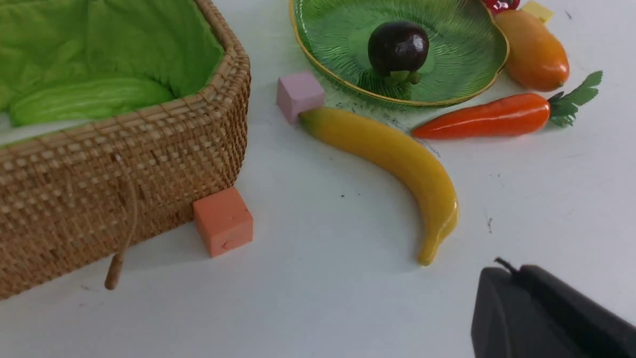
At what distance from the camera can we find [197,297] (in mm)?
364

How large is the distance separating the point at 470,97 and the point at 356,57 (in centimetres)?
14.4

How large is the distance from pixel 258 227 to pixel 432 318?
0.161 metres

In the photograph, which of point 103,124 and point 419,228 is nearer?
point 103,124

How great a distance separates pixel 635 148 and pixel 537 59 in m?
0.154

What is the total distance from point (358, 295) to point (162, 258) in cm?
15.7

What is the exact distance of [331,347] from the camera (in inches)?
14.11

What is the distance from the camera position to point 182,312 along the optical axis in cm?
35.6

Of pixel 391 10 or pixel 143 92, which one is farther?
pixel 391 10

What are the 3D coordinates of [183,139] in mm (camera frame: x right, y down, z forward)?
(-88, -26, 318)

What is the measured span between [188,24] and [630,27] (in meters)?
0.650

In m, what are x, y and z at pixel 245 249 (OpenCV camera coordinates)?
(-0.059, 0.058, 0.395)

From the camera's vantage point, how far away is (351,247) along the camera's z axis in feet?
1.360

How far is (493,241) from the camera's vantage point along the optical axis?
44.7 cm

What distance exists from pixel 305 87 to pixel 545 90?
27.8 cm

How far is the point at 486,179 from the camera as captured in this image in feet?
1.615

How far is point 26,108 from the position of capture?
391 millimetres

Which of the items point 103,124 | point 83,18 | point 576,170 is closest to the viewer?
point 103,124

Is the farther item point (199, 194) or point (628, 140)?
point (628, 140)

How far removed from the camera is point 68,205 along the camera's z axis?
31.2 cm

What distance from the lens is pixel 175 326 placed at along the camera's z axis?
348 millimetres

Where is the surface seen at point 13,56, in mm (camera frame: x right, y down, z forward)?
(-240, -96, 384)

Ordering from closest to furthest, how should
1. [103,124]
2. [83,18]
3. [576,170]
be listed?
[103,124] → [83,18] → [576,170]
